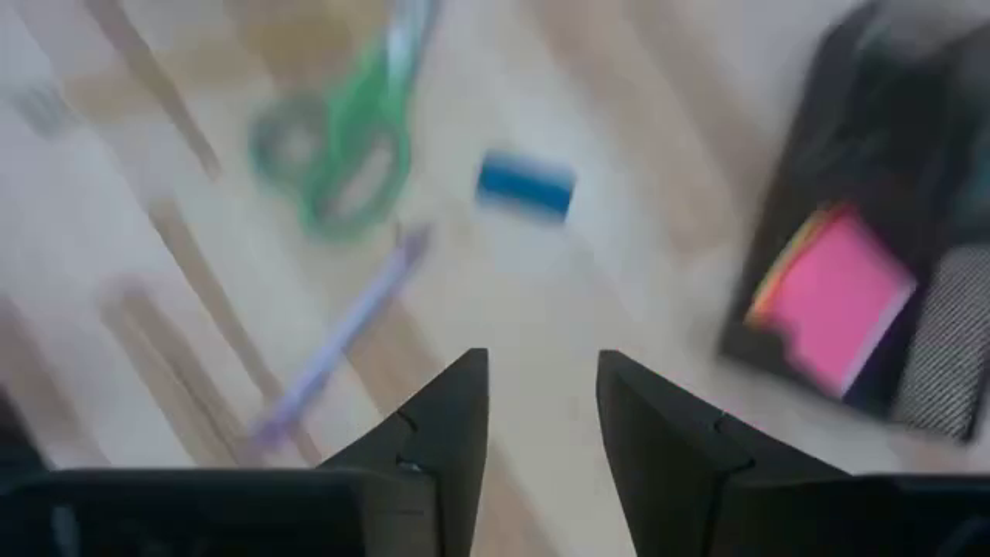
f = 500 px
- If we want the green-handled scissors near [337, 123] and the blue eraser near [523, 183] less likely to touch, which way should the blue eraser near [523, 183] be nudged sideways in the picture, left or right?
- Right.
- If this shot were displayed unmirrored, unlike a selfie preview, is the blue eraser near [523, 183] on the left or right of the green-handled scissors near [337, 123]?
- Right.
